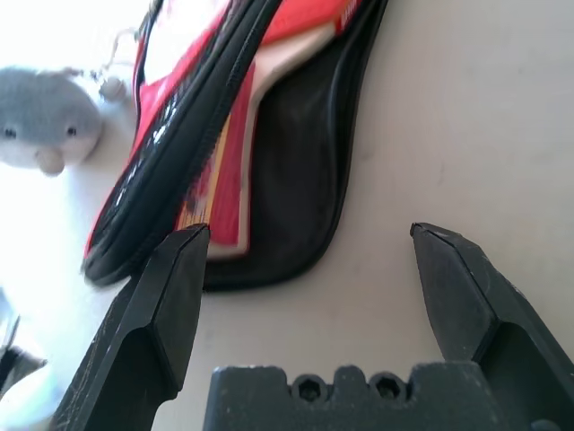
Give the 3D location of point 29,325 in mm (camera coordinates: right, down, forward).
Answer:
(-154, 67, 213)

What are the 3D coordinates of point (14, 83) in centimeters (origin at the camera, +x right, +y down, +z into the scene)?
(-15.9, -7.8, 20.8)

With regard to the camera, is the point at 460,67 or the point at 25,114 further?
the point at 25,114

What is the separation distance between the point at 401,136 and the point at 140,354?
0.115 meters

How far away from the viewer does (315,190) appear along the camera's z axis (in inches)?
5.54

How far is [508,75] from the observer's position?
0.124 m

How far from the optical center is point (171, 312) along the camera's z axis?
85 mm

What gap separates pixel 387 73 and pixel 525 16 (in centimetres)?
5.1

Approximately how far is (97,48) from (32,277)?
0.220 meters

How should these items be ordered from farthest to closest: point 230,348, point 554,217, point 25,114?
point 25,114 > point 230,348 > point 554,217

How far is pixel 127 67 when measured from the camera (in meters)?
0.282

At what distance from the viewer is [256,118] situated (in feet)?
0.524

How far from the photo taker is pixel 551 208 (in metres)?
0.105

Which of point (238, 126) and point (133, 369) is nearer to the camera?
point (133, 369)

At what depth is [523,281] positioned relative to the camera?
0.335ft

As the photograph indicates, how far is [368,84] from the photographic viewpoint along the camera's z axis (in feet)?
0.504

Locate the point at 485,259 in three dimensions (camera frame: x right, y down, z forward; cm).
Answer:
(5.2, 1.1, 8.9)

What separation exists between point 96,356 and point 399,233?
99 millimetres

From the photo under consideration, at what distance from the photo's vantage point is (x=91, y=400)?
60 mm

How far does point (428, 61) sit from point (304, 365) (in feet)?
0.420

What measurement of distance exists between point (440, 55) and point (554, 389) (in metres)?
0.124

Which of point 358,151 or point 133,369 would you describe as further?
point 358,151

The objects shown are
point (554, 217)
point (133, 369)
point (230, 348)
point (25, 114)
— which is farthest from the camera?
point (25, 114)
